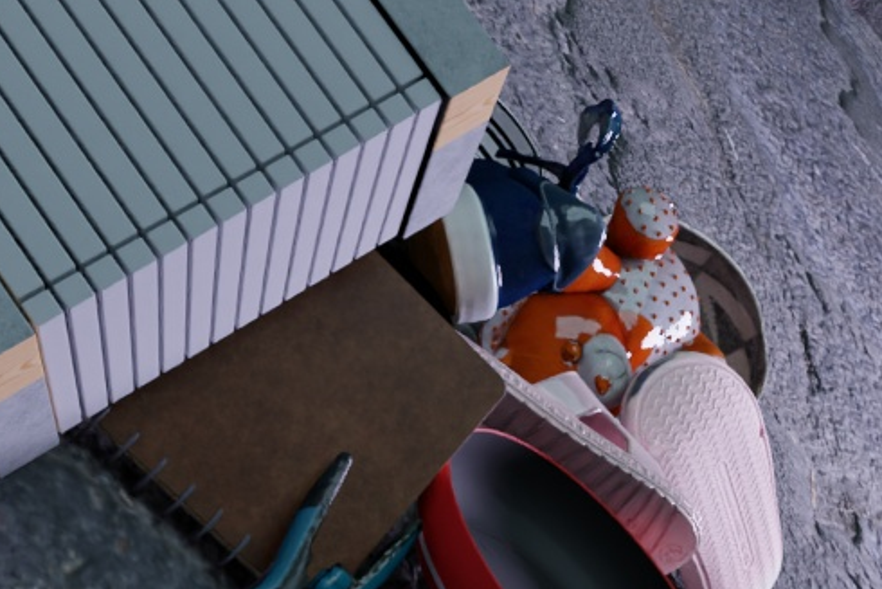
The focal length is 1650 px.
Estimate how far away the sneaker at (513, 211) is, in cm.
101.9
